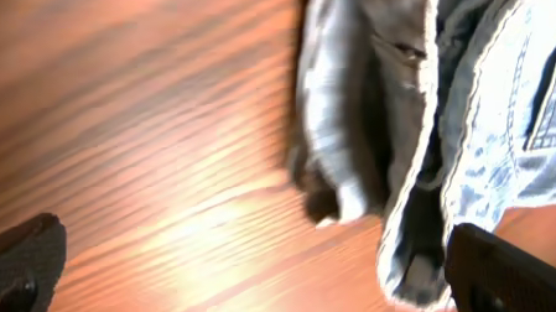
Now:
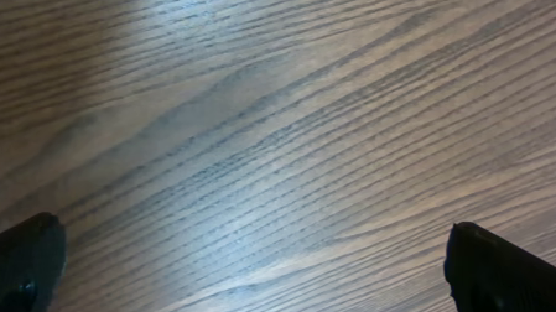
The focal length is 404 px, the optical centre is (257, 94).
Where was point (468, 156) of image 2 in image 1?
hidden
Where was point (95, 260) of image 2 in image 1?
[95, 166]
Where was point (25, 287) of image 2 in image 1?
on the gripper
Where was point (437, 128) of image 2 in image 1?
hidden
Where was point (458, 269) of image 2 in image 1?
on the gripper
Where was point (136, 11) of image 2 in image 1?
out of view
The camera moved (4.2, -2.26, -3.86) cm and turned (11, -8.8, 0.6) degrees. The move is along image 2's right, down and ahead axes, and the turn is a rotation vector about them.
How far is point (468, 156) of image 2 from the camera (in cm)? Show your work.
In image 1: hidden, so can't triangulate
Depth by eye ≈ 25.8 cm
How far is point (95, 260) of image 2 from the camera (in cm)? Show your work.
In image 1: (95, 166)
Lens distortion: small
Corrected for the turn = (95, 166) rotated by (-11, 8.8, -0.6) degrees = (158, 246)
Parallax in x = 158 − 95 = 63 px
Pixels from centre = 158 − 257 = -99 px
Depth = (focal length × move right − pixels from centre × move ahead) ÷ parallax = (404 × 4.2 − (-99) × (-3.86)) ÷ 63 = (1696.8 − 382.14) ÷ 63 = 1314.66 ÷ 63 = 20.9 cm
